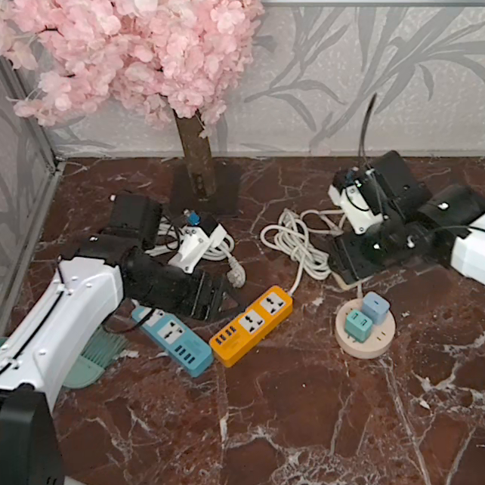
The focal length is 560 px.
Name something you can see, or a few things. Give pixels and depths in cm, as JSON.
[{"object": "blue charger plug", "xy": [375, 308], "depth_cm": 92.2}, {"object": "round pink power socket", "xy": [381, 338], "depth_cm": 92.8}, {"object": "teal charger plug", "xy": [356, 326], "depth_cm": 89.4}]
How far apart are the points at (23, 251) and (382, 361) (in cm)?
74.5
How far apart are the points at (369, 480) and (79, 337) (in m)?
0.51
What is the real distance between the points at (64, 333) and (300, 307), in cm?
53.8
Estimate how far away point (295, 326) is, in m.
0.97
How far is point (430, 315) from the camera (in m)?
0.99
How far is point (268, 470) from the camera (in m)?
0.82
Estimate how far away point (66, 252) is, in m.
0.60
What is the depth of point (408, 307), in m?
1.00
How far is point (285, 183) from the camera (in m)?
1.18
